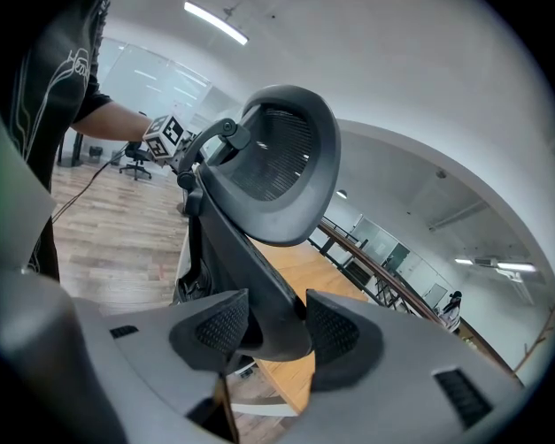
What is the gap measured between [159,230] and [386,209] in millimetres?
6346

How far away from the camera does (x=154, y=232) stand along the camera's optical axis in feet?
3.966

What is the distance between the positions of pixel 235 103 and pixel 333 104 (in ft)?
8.635

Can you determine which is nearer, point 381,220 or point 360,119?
point 360,119

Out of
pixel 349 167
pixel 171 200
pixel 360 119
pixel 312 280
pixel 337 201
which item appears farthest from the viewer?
pixel 337 201

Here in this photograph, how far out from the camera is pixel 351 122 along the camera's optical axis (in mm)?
1206

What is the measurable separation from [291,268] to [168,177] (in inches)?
143.11

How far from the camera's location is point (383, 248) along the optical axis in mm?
5277

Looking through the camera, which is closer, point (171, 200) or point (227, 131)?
point (227, 131)

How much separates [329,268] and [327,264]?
1.62 inches

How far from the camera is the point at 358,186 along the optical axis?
4.611 metres

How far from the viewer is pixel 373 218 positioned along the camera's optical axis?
5.258 meters

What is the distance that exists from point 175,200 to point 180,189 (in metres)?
0.614

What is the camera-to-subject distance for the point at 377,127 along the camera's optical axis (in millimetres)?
1013

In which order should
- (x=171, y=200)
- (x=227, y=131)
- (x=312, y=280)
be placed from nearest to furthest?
(x=227, y=131) → (x=312, y=280) → (x=171, y=200)

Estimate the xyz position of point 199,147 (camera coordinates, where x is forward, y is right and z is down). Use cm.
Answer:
(33.5, -23.0, -22.2)

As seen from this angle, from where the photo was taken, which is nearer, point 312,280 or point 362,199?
point 312,280

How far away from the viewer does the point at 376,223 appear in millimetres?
5293

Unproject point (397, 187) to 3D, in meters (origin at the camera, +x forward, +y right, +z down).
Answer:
(3.212, 3.687, -1.067)

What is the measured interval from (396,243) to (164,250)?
780.9 centimetres

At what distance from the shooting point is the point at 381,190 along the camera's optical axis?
3878 millimetres

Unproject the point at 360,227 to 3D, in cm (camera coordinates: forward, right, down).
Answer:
(602.7, 415.2, 27.5)

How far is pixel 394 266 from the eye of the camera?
4697mm
